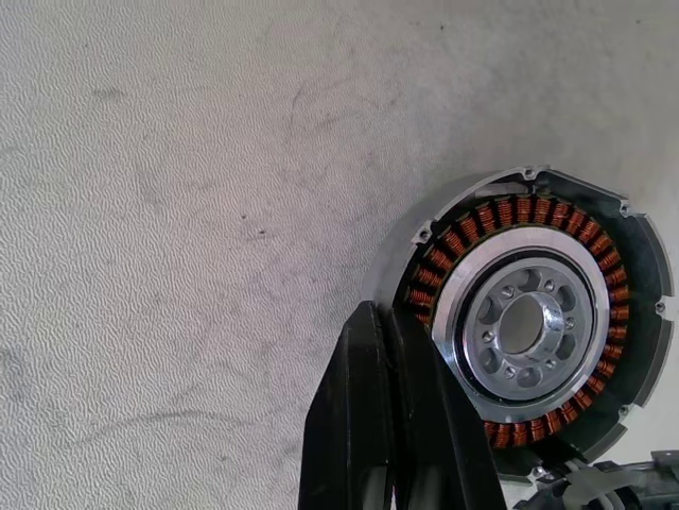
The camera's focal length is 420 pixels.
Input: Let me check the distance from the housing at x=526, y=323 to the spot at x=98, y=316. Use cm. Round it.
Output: The real-world distance between the housing at x=526, y=323 and the spot at x=98, y=316 is approximately 12 centimetres.
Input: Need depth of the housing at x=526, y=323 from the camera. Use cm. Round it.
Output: The depth at the housing at x=526, y=323 is 12 centimetres.
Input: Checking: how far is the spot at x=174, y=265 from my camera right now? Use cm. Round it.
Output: The depth at the spot at x=174, y=265 is 12 centimetres.
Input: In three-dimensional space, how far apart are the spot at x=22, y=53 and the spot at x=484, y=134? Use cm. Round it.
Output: The estimated distance from the spot at x=484, y=134 to the spot at x=22, y=53 is 15 centimetres.
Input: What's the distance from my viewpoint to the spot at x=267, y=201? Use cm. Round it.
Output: The depth of the spot at x=267, y=201 is 13 centimetres.
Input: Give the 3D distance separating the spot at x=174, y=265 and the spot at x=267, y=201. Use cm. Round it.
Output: The Euclidean distance from the spot at x=174, y=265 to the spot at x=267, y=201 measures 3 centimetres.
